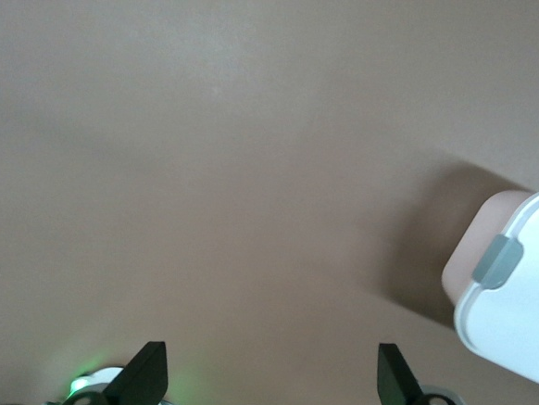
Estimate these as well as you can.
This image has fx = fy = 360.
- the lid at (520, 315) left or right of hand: Right.
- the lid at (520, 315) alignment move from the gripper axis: Right: 29.2 cm; down: 7.3 cm.
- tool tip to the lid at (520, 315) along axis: 27.4 cm.
